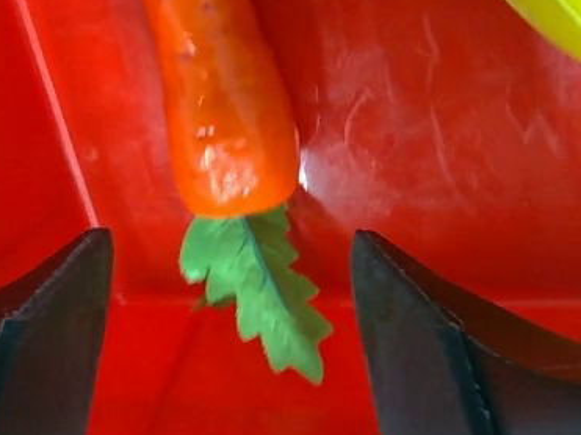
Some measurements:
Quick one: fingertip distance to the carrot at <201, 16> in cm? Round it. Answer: About 7 centimeters.
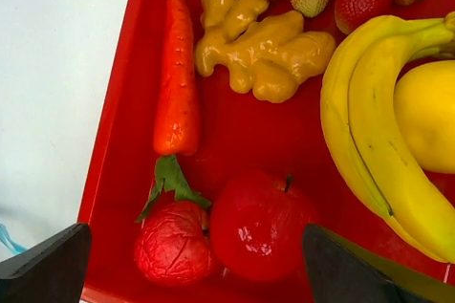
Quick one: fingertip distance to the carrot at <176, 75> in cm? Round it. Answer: About 19 centimeters.
